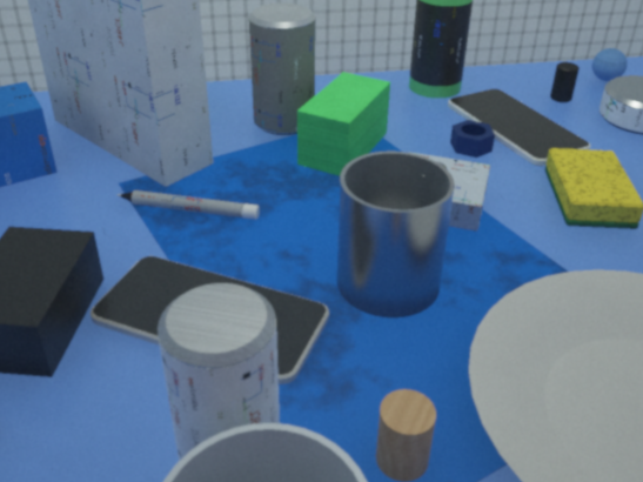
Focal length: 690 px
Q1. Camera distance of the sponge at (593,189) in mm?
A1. Looks like 600 mm.

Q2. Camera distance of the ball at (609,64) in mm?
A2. Looks like 816 mm.

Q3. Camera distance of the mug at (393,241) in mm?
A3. Looks like 463 mm.

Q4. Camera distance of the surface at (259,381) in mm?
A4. Looks like 312 mm.

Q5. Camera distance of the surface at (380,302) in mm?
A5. Looks like 498 mm.

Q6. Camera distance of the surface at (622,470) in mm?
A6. Looks like 403 mm.

